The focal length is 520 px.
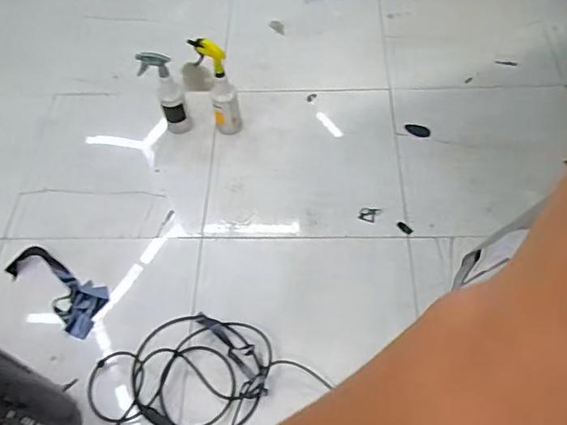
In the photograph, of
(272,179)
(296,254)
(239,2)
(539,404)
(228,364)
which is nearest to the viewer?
(539,404)

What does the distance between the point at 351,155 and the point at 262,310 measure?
67.4cm

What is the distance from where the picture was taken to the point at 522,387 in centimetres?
15.0

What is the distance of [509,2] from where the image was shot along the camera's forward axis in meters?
2.096

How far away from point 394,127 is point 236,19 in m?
0.790

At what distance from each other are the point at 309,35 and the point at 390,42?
1.079 ft

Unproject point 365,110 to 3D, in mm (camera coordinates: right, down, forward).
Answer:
(297, -367, 1880)

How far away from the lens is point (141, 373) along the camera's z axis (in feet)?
4.210

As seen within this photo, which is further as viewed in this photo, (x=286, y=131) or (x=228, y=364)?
(x=286, y=131)

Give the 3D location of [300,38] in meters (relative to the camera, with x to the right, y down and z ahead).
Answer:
(0.071, -0.704, 2.108)

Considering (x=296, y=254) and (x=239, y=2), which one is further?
(x=239, y=2)

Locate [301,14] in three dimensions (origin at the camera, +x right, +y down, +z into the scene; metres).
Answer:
(0.073, -0.793, 2.085)

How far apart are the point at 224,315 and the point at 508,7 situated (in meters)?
1.647

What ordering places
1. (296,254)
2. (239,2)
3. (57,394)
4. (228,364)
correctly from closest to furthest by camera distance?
(57,394), (228,364), (296,254), (239,2)

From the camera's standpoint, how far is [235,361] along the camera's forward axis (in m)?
1.346

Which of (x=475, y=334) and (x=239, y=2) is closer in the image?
(x=475, y=334)

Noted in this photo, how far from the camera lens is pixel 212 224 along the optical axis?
159.8 centimetres

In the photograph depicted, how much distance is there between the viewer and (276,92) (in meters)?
1.825

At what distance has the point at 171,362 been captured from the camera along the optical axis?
131.8 cm

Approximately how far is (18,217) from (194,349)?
789 millimetres

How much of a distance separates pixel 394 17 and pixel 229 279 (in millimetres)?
1282

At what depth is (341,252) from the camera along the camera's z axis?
1.576m

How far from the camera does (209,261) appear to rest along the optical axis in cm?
152.8
